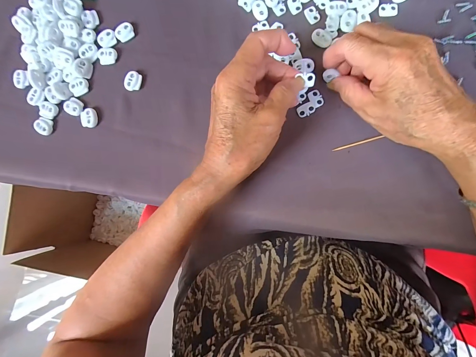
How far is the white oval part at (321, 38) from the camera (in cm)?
25.9
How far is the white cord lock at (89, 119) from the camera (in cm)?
28.2
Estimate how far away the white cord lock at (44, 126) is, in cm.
28.7
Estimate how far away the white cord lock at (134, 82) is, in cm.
27.8
